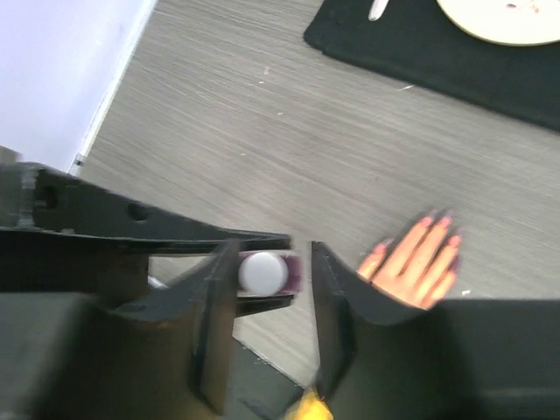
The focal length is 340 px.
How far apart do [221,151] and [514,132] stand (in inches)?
13.74

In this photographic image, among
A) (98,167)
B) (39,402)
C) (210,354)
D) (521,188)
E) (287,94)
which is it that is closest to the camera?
(39,402)

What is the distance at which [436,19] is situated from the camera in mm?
388

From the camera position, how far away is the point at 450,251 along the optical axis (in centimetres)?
35.4

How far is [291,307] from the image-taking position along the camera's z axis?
1.374 feet

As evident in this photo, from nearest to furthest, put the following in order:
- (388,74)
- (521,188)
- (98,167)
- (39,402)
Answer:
(39,402) < (521,188) < (388,74) < (98,167)

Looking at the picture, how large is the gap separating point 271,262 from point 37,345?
9.2cm

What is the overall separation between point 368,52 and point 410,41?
4.8cm

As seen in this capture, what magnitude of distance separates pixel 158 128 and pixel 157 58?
0.380 feet

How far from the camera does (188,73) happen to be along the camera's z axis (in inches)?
20.06

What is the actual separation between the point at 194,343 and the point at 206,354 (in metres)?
0.012

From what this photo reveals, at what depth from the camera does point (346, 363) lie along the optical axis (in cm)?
6.6

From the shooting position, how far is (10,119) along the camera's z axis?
1.650 ft

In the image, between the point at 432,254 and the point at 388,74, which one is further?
the point at 388,74

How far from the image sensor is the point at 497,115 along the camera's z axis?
1.195 feet

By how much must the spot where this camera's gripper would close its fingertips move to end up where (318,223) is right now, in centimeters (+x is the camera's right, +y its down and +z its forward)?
(4.8, -0.1, 26.9)

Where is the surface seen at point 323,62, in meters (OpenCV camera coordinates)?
(0.054, -0.189, 0.439)

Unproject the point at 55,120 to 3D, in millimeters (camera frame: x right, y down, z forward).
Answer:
(-370, -146, 557)

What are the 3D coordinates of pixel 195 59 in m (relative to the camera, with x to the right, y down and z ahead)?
(-0.128, -0.223, 0.508)

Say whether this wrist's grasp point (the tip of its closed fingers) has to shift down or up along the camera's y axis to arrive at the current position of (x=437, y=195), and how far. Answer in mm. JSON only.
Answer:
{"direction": "up", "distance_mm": 33}

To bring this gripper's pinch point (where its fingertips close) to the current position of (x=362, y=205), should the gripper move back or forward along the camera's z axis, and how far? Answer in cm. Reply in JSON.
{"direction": "forward", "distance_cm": 25.3}

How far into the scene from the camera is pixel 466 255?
14.18 inches

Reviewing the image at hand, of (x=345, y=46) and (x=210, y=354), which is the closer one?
(x=210, y=354)

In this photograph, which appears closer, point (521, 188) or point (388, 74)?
point (521, 188)

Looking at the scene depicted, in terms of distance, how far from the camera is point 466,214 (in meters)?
0.364

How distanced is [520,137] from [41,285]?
421 mm

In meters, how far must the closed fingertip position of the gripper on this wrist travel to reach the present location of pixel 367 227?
0.269
